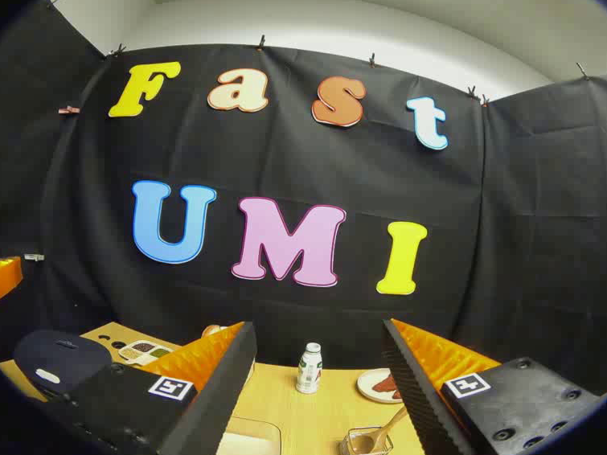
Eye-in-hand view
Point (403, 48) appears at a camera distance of 40 in.
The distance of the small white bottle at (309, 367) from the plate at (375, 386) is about 9 in.
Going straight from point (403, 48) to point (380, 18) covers 15 in.
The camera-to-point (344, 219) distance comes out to 35 in.
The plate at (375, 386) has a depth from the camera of 24 in.
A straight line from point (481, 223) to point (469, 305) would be 16 in long.
